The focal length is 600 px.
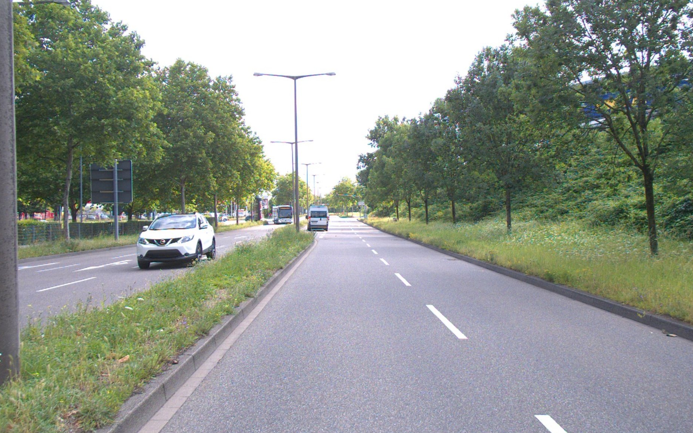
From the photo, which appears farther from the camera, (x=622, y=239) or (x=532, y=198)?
(x=532, y=198)

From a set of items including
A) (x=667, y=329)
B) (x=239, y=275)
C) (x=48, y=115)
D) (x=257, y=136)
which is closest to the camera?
(x=667, y=329)

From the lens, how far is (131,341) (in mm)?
5766

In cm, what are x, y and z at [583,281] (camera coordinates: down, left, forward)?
(124, -478, 1204)

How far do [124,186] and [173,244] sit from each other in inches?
908

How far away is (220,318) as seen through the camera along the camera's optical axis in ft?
26.0

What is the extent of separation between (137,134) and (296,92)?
1121cm

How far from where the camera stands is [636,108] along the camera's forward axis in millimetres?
15050

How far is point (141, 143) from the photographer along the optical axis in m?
31.3

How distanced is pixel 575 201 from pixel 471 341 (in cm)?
2789

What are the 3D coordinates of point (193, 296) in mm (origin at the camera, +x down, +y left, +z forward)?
(1184, 2388, 9407)

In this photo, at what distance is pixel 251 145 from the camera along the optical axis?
59.4m

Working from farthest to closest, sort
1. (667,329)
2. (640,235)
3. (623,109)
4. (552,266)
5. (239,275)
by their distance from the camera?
(640,235) → (623,109) → (552,266) → (239,275) → (667,329)

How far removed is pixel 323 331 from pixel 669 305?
5135mm

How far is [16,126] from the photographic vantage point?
30.3 meters

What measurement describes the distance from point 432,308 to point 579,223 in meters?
17.9

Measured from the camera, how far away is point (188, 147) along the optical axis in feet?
169

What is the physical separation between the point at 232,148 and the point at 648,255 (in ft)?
154

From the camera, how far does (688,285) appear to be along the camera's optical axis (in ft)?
31.3

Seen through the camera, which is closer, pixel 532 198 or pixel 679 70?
pixel 679 70

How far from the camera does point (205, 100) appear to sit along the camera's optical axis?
54897 millimetres

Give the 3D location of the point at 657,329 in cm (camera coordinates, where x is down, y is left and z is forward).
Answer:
(154, -446, 857)

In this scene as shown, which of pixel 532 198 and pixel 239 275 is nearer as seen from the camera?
pixel 239 275
